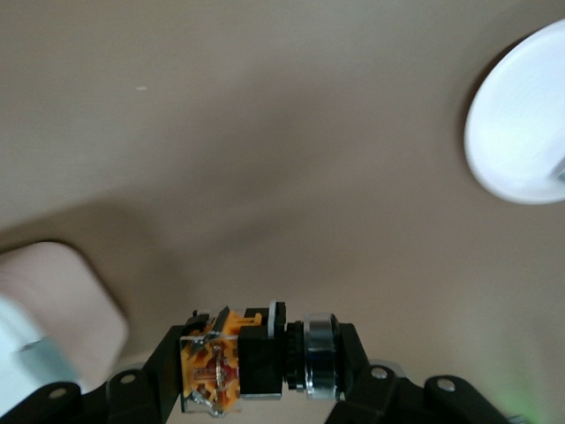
**So how far away from us is the orange switch @ column 254, row 358 in this picture? Measure in cm. Round it. Say it as you would aloud.**
Thirteen centimetres.

**which one is more distant point column 129, row 130 or point column 538, row 374**
Point column 538, row 374.

**Which is the more faraway one, point column 7, row 260 or point column 279, row 17?**
Point column 7, row 260.

**The orange switch @ column 254, row 358 to point column 78, row 302, how far? Measure in cm. Round it. Say it as you would aloud.**
Forty centimetres.

**Could you estimate how far point column 244, row 213 is from the camera? Measure in cm. Round it. Say it as you would aloud.**
Forty-three centimetres.

**Point column 78, row 302 is it farther from camera than point column 372, row 19? Reply YES or NO.**
YES.

